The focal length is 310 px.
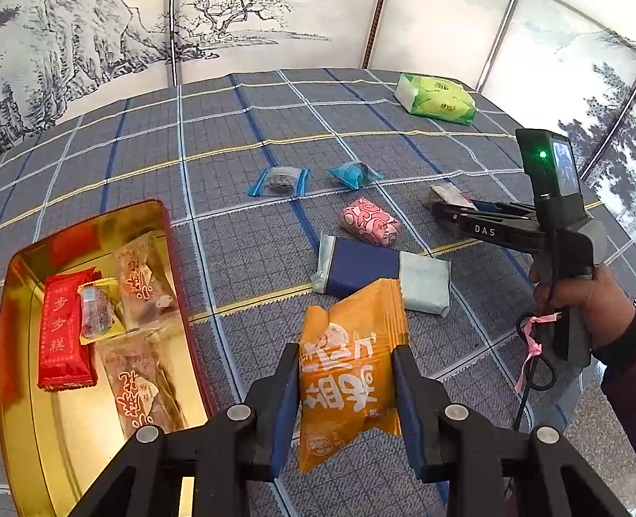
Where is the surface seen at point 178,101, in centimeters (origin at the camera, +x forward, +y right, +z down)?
(45.9, -24.8, -27.4)

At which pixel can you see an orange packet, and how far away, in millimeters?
(351,370), 100 millimeters

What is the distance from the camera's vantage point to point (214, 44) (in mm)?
568

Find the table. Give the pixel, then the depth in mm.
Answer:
(229, 142), 380 mm

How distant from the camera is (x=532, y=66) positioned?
2.349 feet

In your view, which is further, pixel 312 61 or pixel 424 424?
pixel 312 61

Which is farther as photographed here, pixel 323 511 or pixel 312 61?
pixel 312 61

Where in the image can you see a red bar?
[65,330]

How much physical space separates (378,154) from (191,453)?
399mm

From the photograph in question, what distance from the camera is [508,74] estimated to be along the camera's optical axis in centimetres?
80.1

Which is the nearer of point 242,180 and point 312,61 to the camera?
point 242,180

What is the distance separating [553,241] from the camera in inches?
7.47

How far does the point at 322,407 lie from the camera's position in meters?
0.099

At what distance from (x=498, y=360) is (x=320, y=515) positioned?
0.634 feet

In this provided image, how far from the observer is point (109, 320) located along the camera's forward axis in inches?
8.01

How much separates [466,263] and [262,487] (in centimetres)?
27.4

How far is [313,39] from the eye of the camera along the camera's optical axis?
63.6cm

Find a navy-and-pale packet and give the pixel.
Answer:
(381, 271)

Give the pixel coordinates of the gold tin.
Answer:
[21, 335]

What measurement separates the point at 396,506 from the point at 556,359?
0.694 feet

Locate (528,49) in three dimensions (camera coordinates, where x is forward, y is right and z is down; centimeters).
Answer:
(69.1, 67.3, -72.0)

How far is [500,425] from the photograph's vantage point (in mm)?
193
